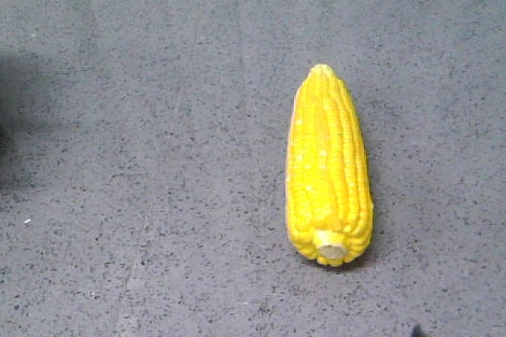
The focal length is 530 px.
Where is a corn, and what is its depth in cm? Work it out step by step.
Position in the image: (326, 183)
Edges: (286, 165), (366, 165)
Span in the image = 366 - 286 = 80 px
True span ≈ 4.8 cm
Distance = focal length · true span / span in the image = 530 · 4.8 / 80 = 31.8 cm
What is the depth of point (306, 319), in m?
0.301
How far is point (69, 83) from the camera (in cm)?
45.4
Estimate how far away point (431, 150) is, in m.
0.384
